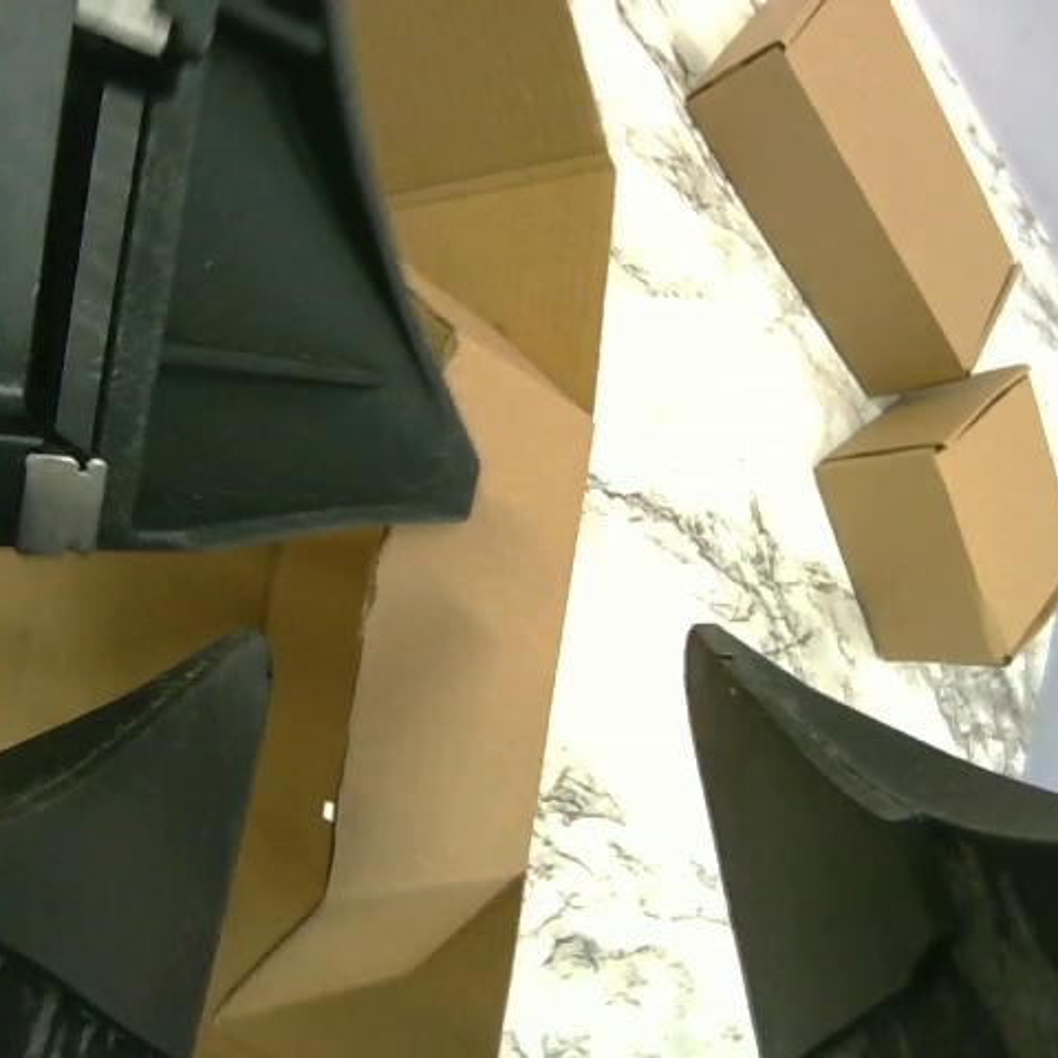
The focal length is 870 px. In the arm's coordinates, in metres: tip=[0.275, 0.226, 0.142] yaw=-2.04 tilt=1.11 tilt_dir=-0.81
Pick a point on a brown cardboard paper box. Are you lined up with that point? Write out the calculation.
Brown cardboard paper box: pixel (417, 638)
Where the gripper would land if lowered vertically: (429, 648)
Gap right in the picture ~ -0.002 m
Gap up in the picture ~ 0.002 m
Picture right, in the arm's axes = (cos(yaw), sin(yaw)) = (cos(-2.04), sin(-2.04)) = (-0.452, -0.892)
Picture up, in the arm's axes = (-sin(yaw), cos(yaw)) = (0.892, -0.452)
Move = gap right * picture right + gap up * picture up = -0.002 * (-0.452, -0.892) + 0.002 * (0.892, -0.452) = (0.003, 0.001) m
New position = tip + move = (0.275, 0.226) + (0.003, 0.001) = (0.278, 0.227) m
Distance to move = sqrt(0.003**2 + 0.001**2) = 0.003 m
Lined up (within 0.02 m)? 0.003 < 0.02, so yes
